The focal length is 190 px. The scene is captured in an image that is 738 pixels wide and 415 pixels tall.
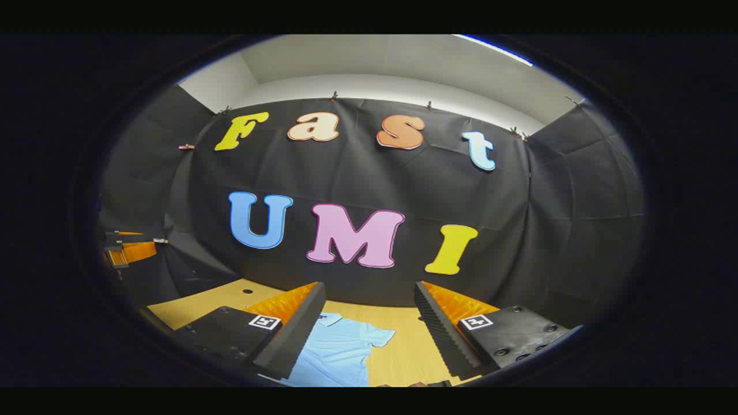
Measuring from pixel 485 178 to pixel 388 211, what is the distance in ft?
1.659

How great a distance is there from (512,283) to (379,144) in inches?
41.79

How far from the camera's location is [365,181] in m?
0.734

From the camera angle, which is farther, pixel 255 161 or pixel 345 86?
pixel 345 86

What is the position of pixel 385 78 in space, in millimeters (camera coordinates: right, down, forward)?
(113, -1119, 1016)

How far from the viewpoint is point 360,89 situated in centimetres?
99.4

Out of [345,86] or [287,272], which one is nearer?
[287,272]

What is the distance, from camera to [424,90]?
3.276ft

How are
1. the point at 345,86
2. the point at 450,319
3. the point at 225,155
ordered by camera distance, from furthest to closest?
the point at 345,86, the point at 225,155, the point at 450,319

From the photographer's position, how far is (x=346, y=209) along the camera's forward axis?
0.742 m

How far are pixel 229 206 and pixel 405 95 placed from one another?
1.286 m

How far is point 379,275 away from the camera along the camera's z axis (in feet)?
2.479

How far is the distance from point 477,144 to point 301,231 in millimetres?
955

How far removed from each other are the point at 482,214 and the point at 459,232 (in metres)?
0.153

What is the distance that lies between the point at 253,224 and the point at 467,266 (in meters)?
1.008

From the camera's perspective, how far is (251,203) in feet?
2.329

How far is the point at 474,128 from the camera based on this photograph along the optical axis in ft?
2.439

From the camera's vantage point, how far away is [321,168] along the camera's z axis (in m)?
0.745

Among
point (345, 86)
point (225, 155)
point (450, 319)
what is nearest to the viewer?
point (450, 319)

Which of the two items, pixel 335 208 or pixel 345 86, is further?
pixel 345 86

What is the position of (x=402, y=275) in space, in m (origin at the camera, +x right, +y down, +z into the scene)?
(0.140, 0.313, 0.754)

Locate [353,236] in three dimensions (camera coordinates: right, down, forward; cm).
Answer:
(-6.6, 11.3, 73.6)

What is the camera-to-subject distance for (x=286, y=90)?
0.840 metres
